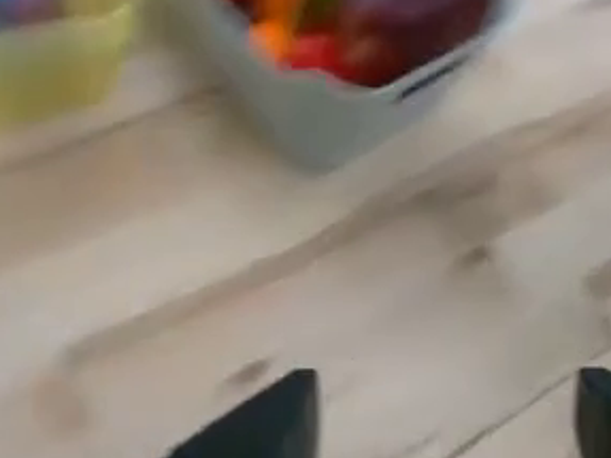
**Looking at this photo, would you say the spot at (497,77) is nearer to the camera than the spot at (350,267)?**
No.

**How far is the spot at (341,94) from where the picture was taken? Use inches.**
12.3 inches, roughly.

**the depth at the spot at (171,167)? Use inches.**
The spot at (171,167) sits about 14.1 inches away.

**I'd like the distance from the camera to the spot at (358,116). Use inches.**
12.8 inches or so.

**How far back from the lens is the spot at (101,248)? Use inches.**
Its depth is about 13.1 inches.

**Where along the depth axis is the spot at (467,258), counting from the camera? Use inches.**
14.8 inches, roughly.

